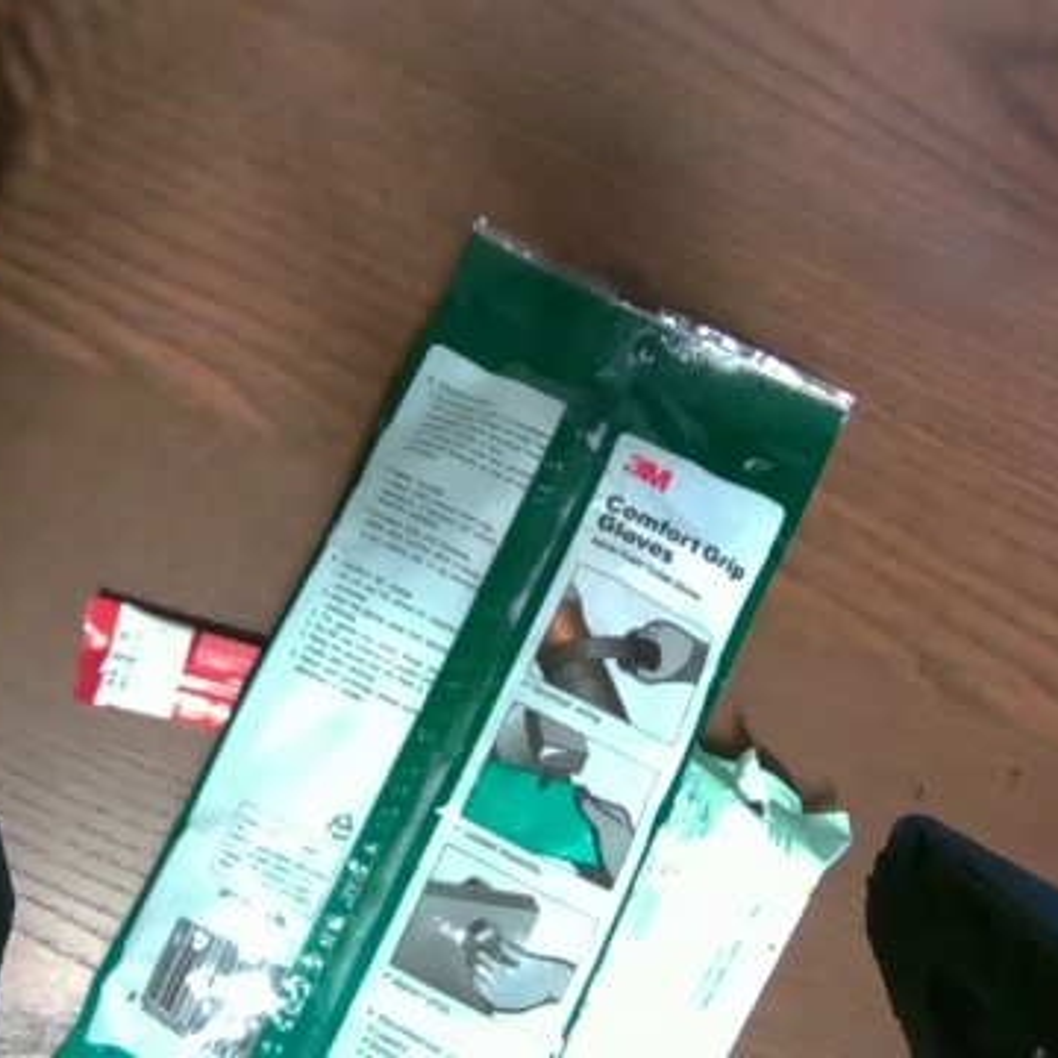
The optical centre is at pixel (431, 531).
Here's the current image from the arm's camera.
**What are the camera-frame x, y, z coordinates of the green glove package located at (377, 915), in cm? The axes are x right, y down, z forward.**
(-1.7, 11.4, 28.3)

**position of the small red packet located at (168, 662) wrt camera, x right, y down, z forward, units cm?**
(-8.4, 4.2, 30.3)

